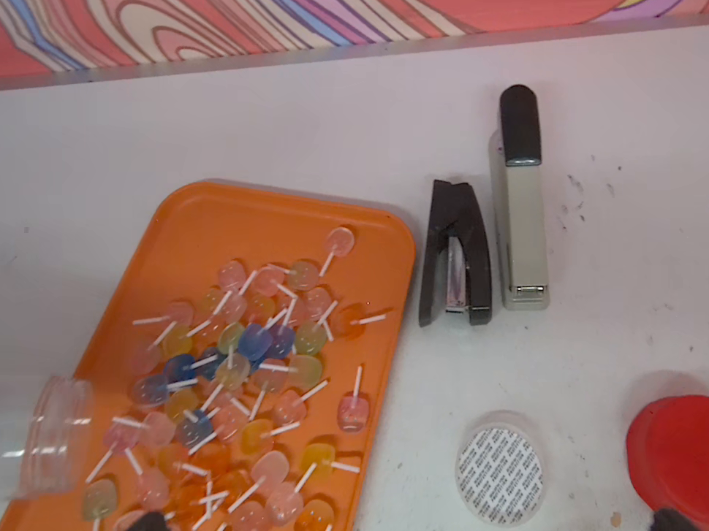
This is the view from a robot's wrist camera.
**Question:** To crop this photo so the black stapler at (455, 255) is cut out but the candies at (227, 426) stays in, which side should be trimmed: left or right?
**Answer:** right

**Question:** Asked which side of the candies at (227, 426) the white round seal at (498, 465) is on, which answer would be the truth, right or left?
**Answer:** right

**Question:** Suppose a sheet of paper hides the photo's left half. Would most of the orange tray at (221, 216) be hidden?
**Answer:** yes

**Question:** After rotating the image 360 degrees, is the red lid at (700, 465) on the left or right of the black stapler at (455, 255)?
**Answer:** right

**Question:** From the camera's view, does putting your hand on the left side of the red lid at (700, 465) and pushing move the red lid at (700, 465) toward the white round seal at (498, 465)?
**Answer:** no

